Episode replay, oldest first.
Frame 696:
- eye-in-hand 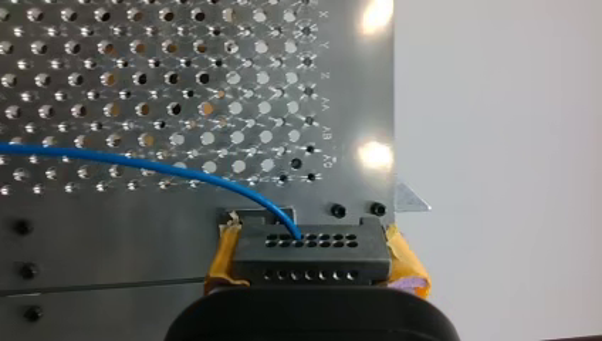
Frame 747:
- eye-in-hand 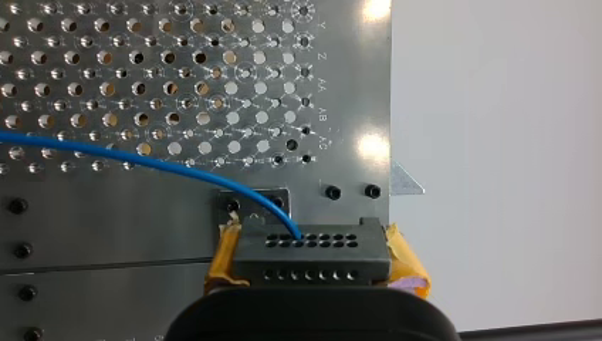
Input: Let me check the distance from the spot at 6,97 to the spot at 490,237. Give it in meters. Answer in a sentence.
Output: Measured point to point, the spot at 6,97 and the spot at 490,237 are 0.374 m apart.
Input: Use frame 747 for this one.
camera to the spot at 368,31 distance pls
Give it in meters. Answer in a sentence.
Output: The spot at 368,31 has a depth from the camera of 0.297 m.
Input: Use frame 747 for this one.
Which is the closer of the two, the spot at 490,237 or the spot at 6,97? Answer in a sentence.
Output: Of the spot at 490,237 and the spot at 6,97, the lower depth value goes to the spot at 6,97.
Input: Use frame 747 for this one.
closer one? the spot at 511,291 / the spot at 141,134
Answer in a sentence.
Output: When the spot at 511,291 and the spot at 141,134 are compared by distance to the camera, the closer is the spot at 141,134.
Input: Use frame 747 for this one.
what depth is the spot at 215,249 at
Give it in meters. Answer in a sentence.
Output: The distance between the lens and the spot at 215,249 is 0.304 m.
